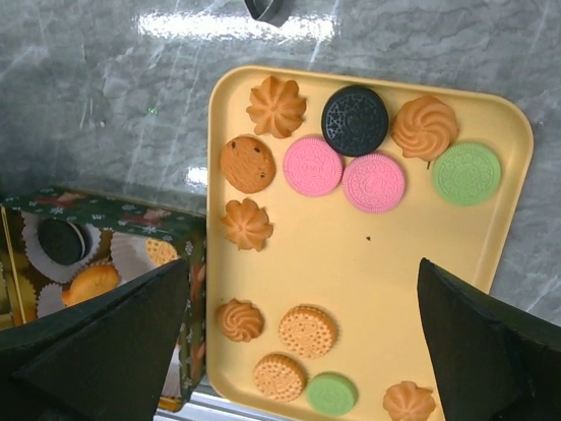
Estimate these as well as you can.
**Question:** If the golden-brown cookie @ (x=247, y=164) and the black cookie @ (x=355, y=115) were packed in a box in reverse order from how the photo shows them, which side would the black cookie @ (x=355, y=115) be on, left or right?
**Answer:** left

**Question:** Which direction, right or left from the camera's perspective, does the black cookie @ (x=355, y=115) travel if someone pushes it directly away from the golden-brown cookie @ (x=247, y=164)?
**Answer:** right

